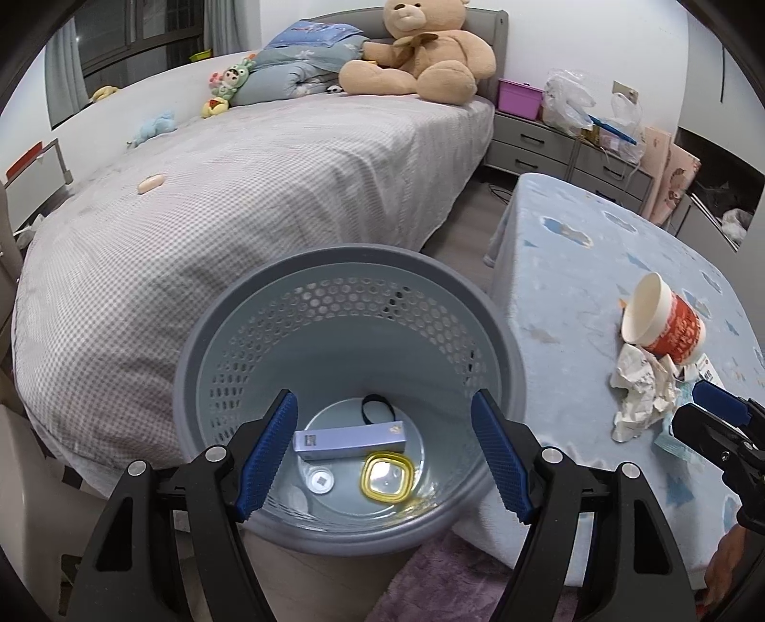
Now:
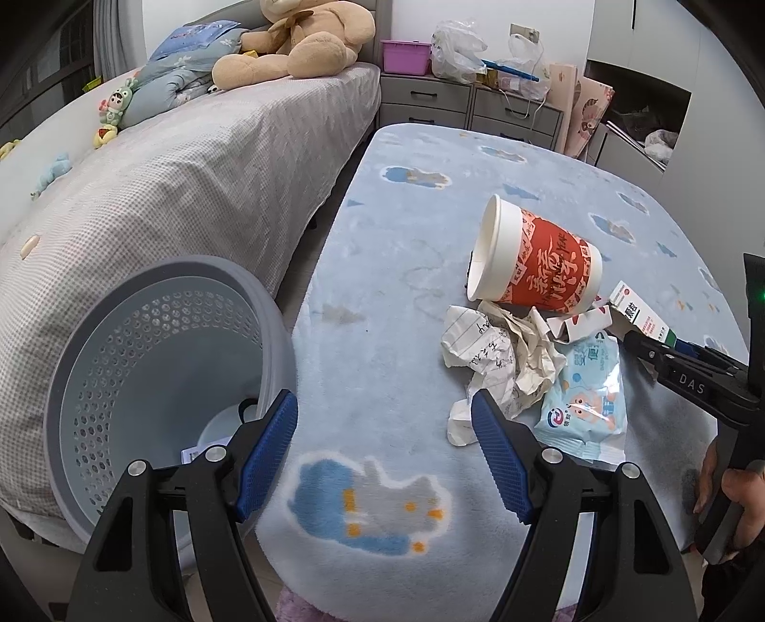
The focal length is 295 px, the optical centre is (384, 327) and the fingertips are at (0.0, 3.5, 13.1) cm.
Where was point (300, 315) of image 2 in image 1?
[512, 328]
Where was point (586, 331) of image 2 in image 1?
[692, 376]
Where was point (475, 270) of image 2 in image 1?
[629, 322]
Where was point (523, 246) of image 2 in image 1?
[671, 312]
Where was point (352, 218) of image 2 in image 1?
[533, 257]
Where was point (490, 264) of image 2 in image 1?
[653, 320]
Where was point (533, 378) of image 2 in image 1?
[661, 401]
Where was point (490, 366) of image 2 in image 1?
[647, 387]
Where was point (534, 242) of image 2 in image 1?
[676, 311]
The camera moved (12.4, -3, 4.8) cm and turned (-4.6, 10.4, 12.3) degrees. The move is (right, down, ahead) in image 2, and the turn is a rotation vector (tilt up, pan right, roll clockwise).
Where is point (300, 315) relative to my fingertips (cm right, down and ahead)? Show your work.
In image 1: (512, 328)
Lens distortion: too large to triangulate
Estimated depth ≈ 20.8 cm
Right of the camera = (x - centre x) * depth / focal length = (300 - 384) * 20.8 / 295 = -5.9 cm
Down from the camera = (y - centre y) * depth / focal length = (315 - 327) * 20.8 / 295 = -0.8 cm
From the fingertips = (right, down, depth) - fingertips = (-5.9, -0.8, 20.8) - (0.0, 3.5, 13.1) = (-5.9, -4.3, 7.7) cm
Between the fingers? no
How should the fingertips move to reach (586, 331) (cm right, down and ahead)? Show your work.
In image 1: (692, 376)
Lens distortion: too large to triangulate
Estimated depth ≈ 15.7 cm
Right of the camera ≈ 13.0 cm
Down from the camera ≈ 0.3 cm
From the fingertips = (right, down, depth) - fingertips = (13.0, 0.3, 15.7) - (0.0, 3.5, 13.1) = (13.0, -3.2, 2.6) cm
Between the fingers? no
